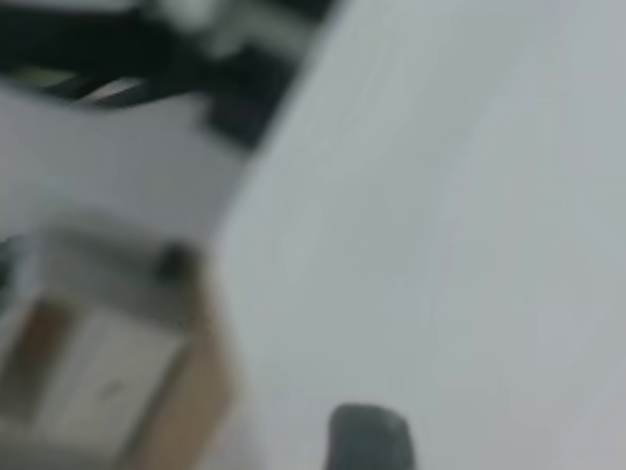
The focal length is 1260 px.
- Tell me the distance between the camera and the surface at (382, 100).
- about 682 millimeters
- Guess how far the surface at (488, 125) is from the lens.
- about 573 millimeters
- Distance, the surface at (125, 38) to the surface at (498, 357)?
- about 1774 millimeters
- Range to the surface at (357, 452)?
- about 115 millimeters
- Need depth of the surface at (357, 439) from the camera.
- about 119 millimeters
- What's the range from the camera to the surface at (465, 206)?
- about 568 millimeters
